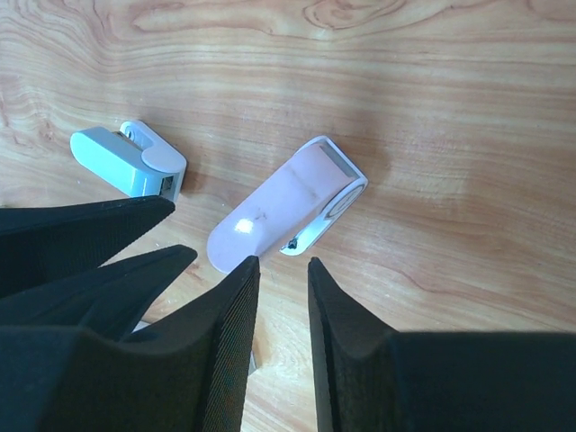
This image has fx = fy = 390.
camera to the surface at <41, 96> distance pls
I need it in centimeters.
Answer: The surface at <41, 96> sits about 33.1 centimeters away.
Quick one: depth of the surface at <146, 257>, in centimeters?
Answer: Maybe 14.8 centimeters.
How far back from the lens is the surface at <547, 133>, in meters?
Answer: I'd estimate 0.127 meters.
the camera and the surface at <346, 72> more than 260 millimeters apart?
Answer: No.
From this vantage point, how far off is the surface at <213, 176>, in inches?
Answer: 9.0 inches from the camera.
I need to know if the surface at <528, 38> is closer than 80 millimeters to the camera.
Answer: No.
